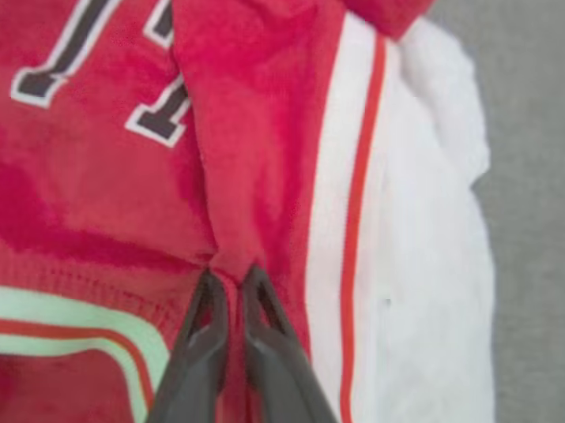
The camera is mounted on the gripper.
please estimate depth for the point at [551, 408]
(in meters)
0.171 meters.

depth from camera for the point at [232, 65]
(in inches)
5.3 inches.

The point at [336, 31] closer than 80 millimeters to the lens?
No.

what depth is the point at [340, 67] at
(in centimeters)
14.3 centimeters.

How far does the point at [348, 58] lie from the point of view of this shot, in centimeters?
14.4 centimeters.

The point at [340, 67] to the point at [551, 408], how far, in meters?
0.166 meters.

